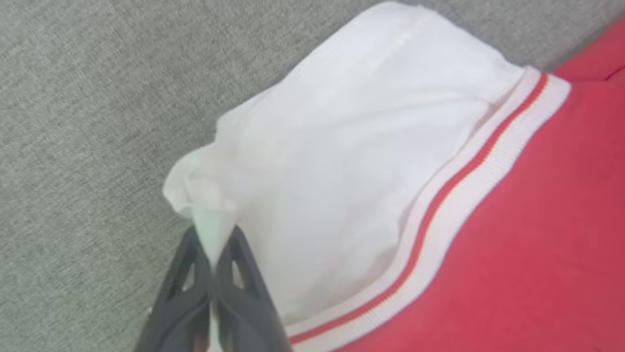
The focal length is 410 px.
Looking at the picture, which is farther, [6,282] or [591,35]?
[591,35]

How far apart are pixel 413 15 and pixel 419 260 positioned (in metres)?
0.088

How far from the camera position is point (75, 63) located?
0.141 m

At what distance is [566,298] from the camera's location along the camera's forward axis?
16.6 centimetres

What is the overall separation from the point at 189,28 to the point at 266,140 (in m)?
0.050

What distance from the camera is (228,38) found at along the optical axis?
5.95 inches

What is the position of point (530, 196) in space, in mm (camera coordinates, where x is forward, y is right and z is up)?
(164, 78, -8)

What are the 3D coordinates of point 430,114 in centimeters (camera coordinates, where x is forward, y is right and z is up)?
(16.0, 4.1, 2.2)

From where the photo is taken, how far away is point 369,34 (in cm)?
15.9

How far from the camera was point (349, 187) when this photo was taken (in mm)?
152

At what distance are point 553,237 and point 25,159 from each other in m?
0.195

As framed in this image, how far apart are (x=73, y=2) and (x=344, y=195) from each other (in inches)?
4.88

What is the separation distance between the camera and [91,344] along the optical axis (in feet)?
0.431

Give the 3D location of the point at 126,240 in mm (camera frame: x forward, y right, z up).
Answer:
(137, -66, -23)

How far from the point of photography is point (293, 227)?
14.7 centimetres

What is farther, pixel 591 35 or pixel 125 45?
pixel 591 35

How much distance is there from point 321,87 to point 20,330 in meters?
0.141

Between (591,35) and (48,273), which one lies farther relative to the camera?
(591,35)

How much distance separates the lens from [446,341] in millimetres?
155

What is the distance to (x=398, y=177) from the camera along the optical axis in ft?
0.513

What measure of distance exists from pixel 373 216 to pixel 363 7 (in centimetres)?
7.7
